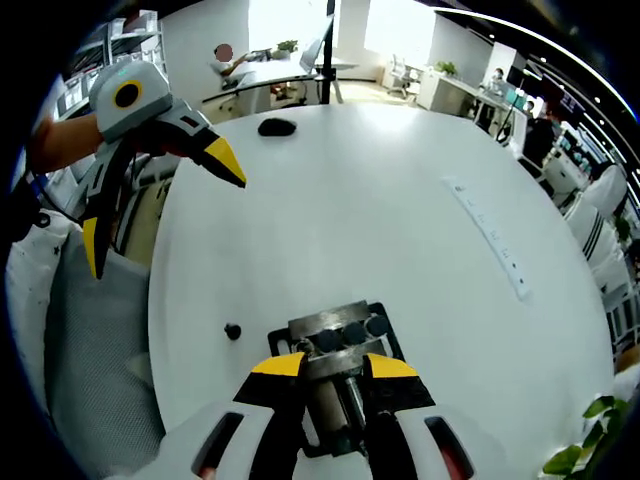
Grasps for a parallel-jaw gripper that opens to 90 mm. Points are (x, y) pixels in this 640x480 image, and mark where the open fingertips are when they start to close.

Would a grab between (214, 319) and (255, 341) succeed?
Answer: Yes

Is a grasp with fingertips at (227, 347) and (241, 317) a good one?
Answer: Yes

